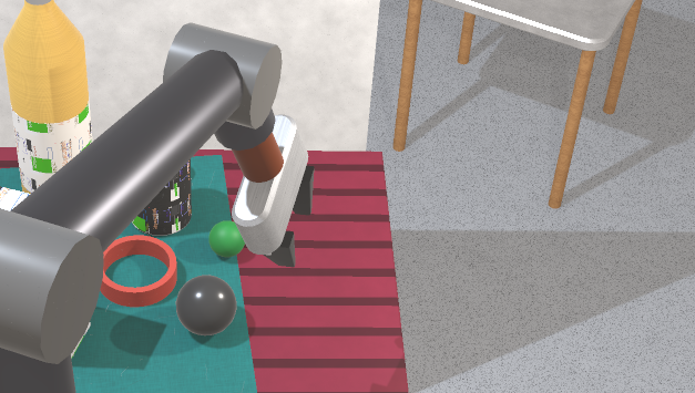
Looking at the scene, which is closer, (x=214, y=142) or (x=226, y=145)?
(x=226, y=145)

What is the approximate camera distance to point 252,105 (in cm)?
113.1

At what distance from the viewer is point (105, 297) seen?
155.3 cm

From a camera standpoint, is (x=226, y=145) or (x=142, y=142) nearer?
(x=142, y=142)

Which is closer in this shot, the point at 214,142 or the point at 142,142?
the point at 142,142

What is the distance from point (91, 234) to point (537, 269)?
2.174m

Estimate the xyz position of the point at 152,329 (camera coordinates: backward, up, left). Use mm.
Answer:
(-1523, -148, 217)

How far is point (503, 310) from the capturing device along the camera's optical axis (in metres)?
2.804

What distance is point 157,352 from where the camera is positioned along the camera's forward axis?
1.499 meters

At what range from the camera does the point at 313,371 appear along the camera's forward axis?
1494 millimetres

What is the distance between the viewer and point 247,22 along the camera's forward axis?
192.7 centimetres

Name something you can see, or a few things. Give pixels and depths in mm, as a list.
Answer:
- ball (206, 304): 1476 mm

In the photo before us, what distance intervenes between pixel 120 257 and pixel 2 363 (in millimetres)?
846

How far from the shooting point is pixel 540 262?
2911 millimetres

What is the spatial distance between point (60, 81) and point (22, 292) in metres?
0.821

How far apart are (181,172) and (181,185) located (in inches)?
0.80

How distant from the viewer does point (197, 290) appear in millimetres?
1482

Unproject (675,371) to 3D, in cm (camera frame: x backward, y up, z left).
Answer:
(-271.3, -34.4, -64.5)
